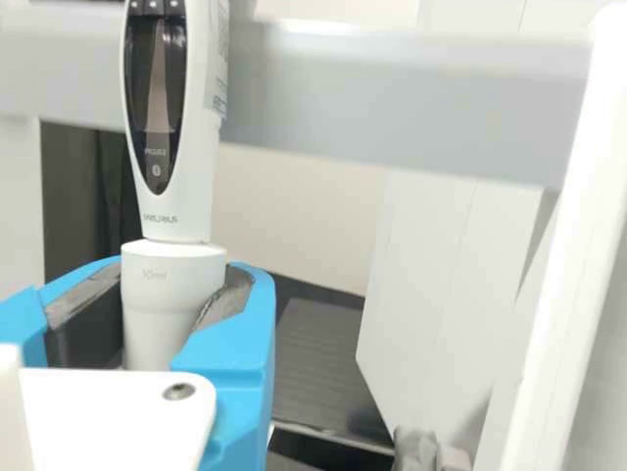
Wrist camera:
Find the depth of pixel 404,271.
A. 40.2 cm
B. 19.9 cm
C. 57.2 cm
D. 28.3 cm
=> A
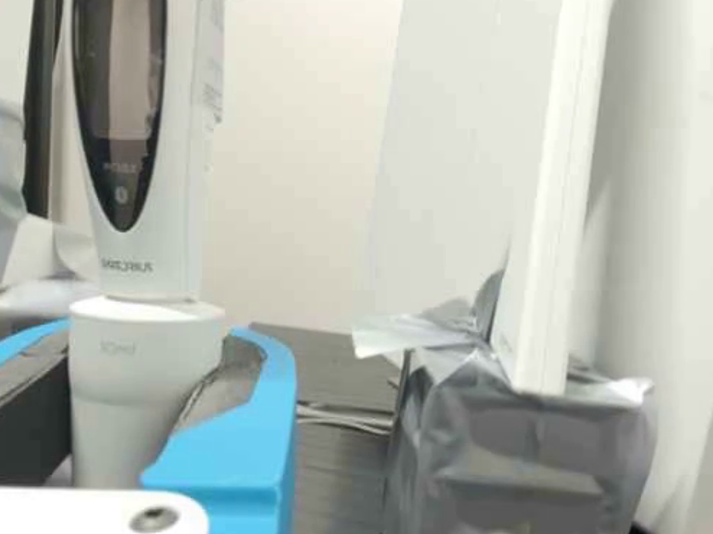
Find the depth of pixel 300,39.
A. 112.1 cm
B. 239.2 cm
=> A
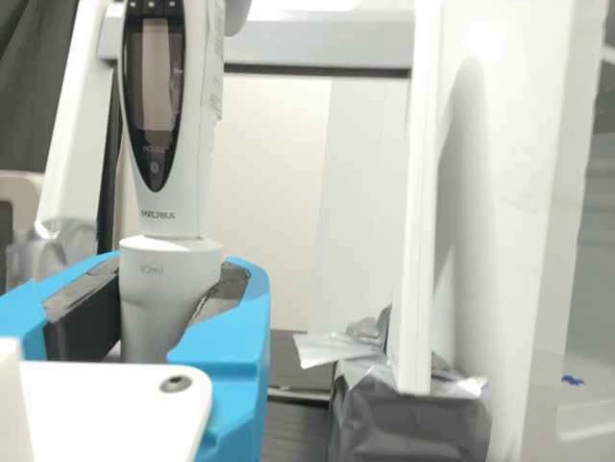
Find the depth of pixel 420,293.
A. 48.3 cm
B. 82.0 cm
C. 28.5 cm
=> C
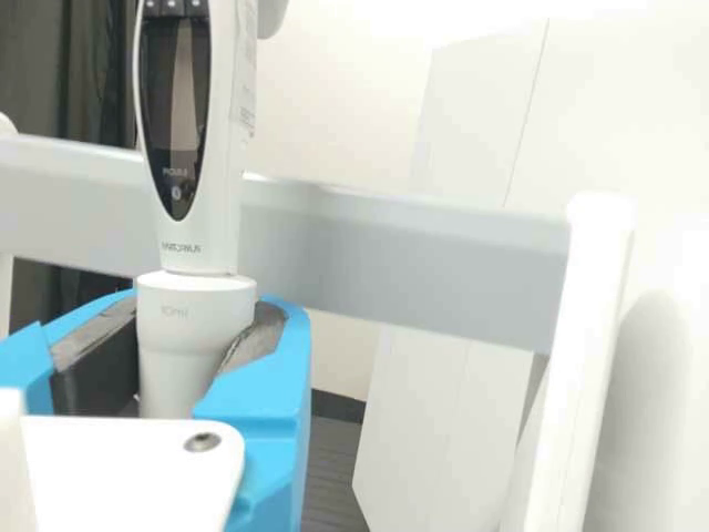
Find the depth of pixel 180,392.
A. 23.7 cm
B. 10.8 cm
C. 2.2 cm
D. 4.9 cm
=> B
